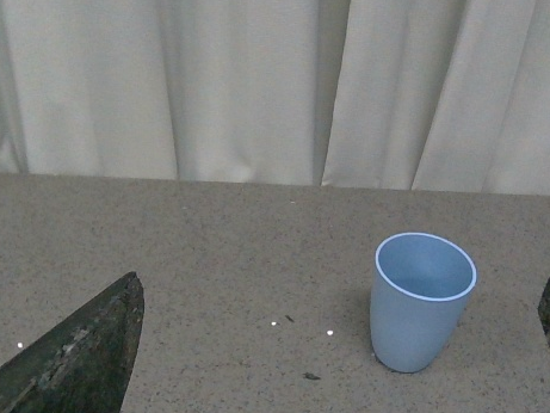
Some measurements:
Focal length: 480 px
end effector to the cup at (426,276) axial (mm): 252
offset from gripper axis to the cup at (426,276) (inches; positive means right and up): +4, -8
